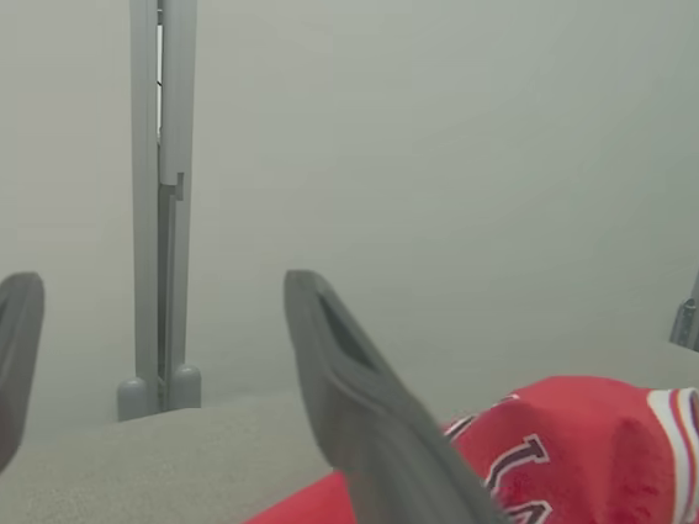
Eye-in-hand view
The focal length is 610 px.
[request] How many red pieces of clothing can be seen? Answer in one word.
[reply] One
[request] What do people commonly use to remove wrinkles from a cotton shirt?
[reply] A clothes iron
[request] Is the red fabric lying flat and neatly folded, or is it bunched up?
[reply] The red fabric is bunched up.
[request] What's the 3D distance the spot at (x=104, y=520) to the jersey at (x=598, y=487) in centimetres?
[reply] 25.0
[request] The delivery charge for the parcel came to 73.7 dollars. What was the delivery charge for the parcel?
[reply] The delivery charge was 73.7 dollars.
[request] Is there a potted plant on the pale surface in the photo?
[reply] No, there is no potted plant in the photo.
